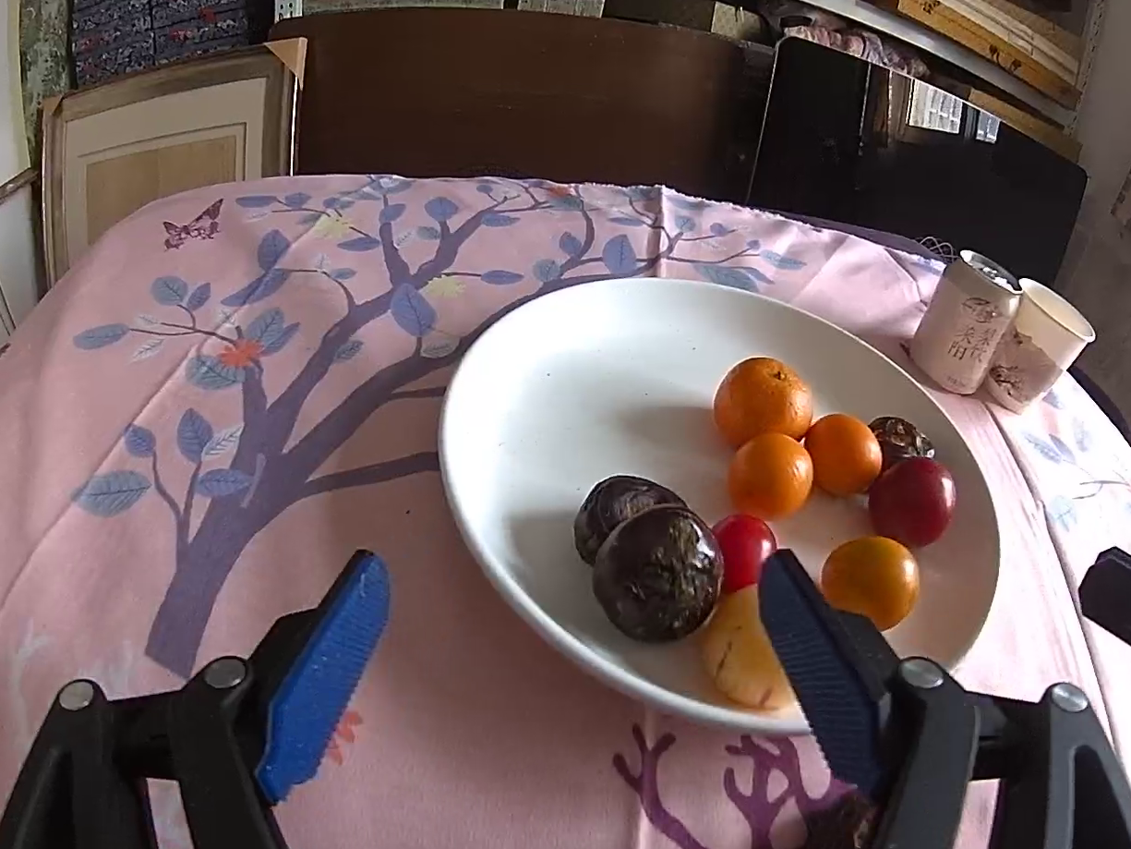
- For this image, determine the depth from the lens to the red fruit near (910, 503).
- 0.200 metres
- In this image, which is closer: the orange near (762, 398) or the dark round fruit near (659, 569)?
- the dark round fruit
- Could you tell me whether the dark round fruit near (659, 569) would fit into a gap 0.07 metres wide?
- yes
